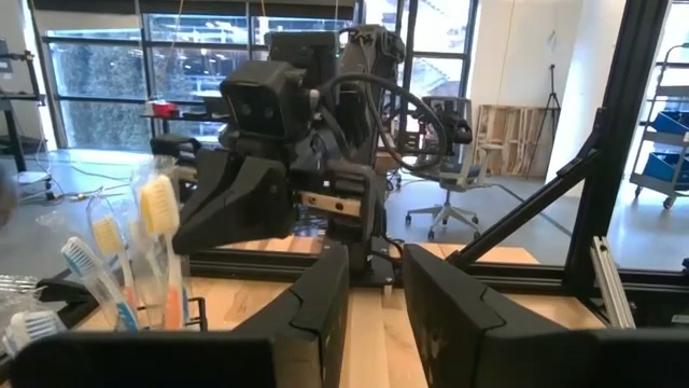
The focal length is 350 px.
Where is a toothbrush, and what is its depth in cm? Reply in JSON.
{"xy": [82, 259], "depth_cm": 25.9}
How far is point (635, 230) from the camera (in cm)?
311.2
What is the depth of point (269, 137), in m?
0.260
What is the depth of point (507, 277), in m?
0.582
